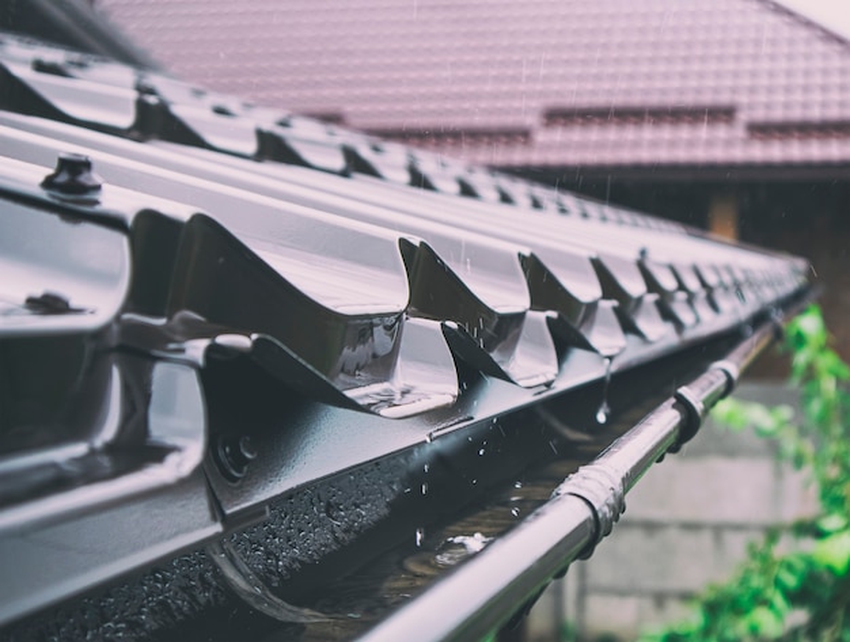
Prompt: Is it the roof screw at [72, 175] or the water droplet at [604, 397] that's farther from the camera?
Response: the water droplet

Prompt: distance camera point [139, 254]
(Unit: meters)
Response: 0.372m

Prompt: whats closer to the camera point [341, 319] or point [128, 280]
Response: point [128, 280]

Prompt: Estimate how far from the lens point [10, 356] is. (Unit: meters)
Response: 0.348m

